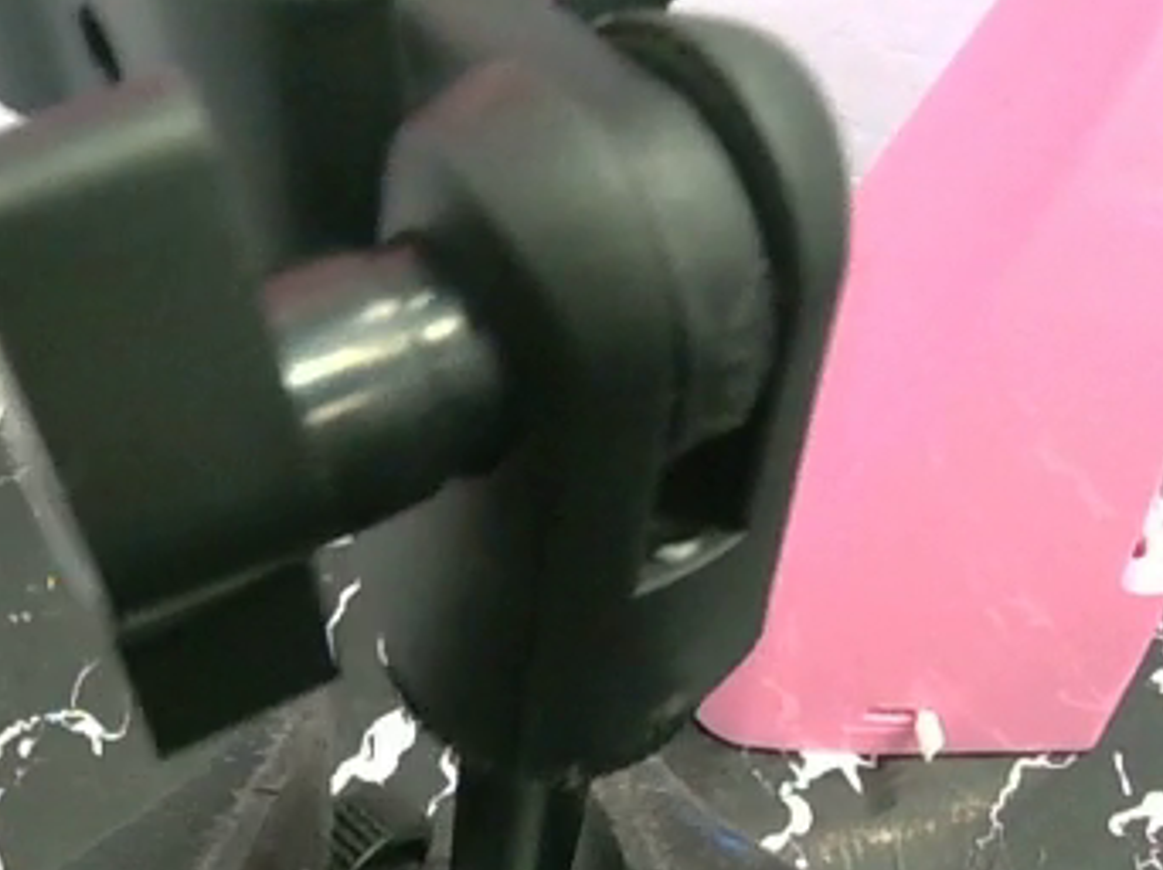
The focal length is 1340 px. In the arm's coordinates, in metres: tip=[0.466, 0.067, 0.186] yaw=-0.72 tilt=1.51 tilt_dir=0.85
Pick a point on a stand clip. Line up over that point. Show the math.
Stand clip: at (416, 253)
Where the gripper would land: (441, 730)
Error right in the picture ≈ -0.004 m
Error up in the picture ≈ -0.032 m (measured parallel to the ground, though from here the point appears above the landing spot)
Picture right, in the arm's axes = (cos(yaw), sin(yaw)) = (cos(-0.72), sin(-0.72)) = (0.752, -0.659)
Picture up, in the arm's axes = (-sin(yaw), cos(yaw)) = (0.659, 0.752)
Move = error right × picture right + error up × picture up = -0.004 × (0.752, -0.659) + (-0.032) × (0.659, 0.752) = (-0.024, -0.021) m
Target = tip + move = (0.466, 0.067) + (-0.024, -0.021) = (0.442, 0.046) m
Distance to move = √((-0.024)² + (-0.021)²) = 0.032 m
Lined up to begin with (within 0.02 m)? 0.032 ≥ 0.02, so no
